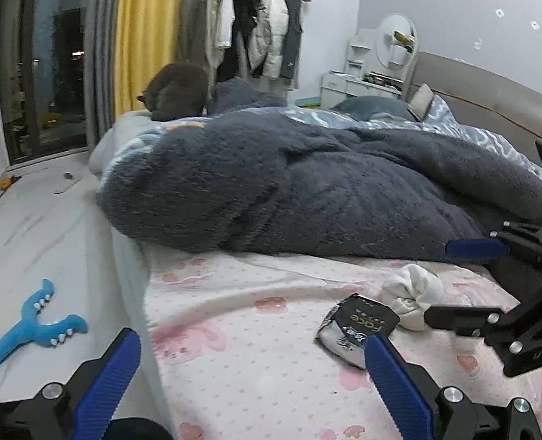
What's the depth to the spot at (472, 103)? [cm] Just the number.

146

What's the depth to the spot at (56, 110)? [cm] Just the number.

165

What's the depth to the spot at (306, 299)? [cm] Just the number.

27

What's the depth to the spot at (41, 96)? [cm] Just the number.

150

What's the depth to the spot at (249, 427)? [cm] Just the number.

16

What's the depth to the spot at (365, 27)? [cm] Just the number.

220

